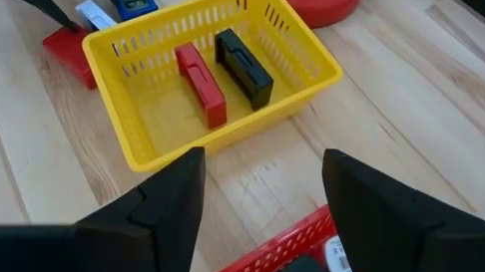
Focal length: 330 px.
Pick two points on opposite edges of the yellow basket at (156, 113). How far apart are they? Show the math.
Real span ≈ 15.3 cm
Opposite edges: (107, 109), (314, 34)
Span in pixels = √((314 − 107)² + (109 − 34)²) = 220 px
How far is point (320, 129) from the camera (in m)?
0.27
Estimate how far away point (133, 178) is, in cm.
24.0
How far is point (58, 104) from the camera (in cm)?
26.7
